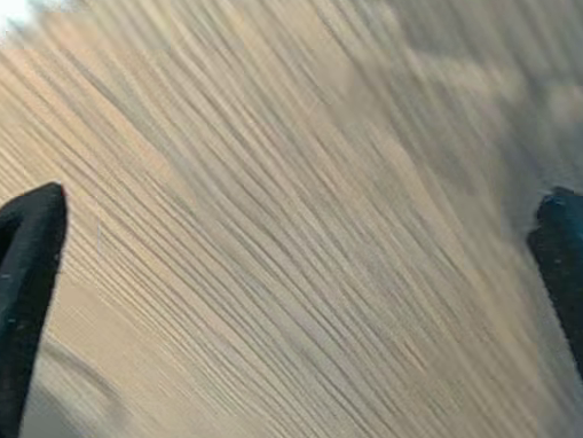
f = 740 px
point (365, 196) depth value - 21.7 centimetres
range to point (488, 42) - 17.6 centimetres
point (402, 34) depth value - 18.1 centimetres
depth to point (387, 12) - 17.9 centimetres
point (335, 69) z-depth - 19.4 centimetres
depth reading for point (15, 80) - 23.4 centimetres
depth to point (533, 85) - 17.8 centimetres
